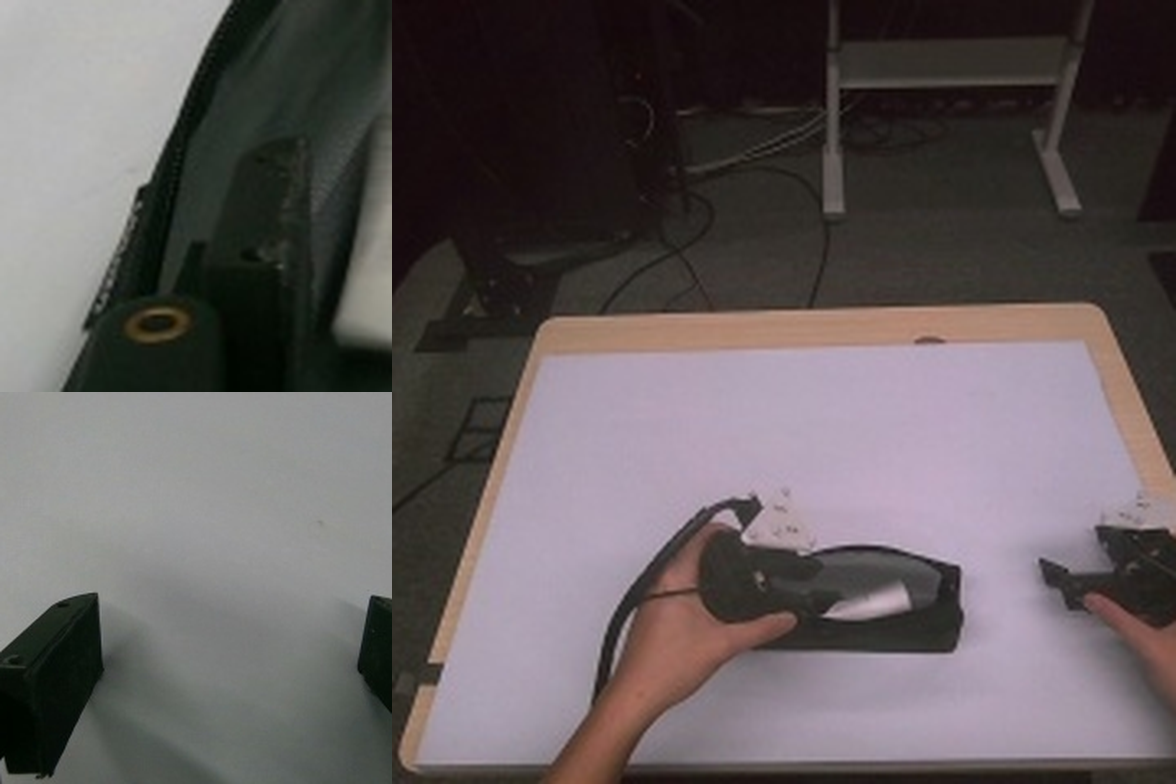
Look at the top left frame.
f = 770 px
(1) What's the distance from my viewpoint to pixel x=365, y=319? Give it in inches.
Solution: Looks like 6.7 inches.
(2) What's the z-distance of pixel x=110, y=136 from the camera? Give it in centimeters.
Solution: Looks like 20.6 centimeters.
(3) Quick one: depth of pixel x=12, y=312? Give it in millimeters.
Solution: It's roughly 192 millimeters from the lens.
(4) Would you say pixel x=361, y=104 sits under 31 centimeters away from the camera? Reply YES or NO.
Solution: YES.
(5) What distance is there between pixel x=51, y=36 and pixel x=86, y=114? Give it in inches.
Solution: About 1.1 inches, straight-line.
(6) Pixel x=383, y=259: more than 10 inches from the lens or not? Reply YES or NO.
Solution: NO.
